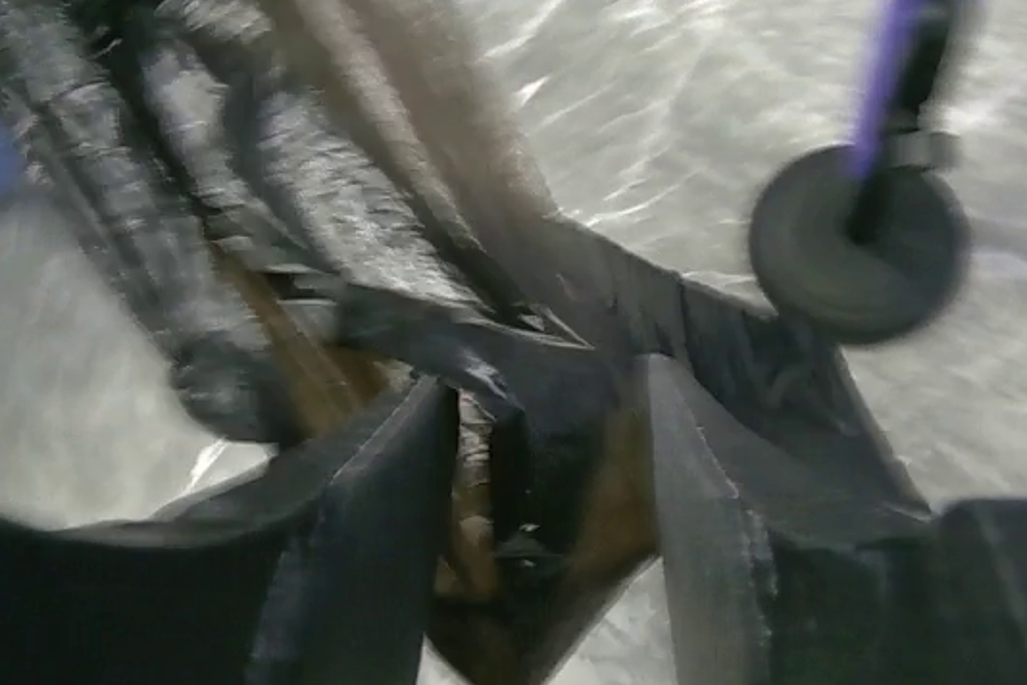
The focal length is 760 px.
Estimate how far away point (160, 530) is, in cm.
6.4
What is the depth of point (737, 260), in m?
0.431
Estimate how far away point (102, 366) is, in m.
0.482
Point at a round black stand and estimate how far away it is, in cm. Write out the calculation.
Pixel: (868, 289)
Edges: (752, 217), (962, 280)
Size in the image = sqrt((962 - 752)^2 + (280 - 217)^2) = 219 px
Actual size: about 11.4 cm
Depth = focal length * actual size / size in the image = 760 * 11.4 / 219 = 39.6 cm
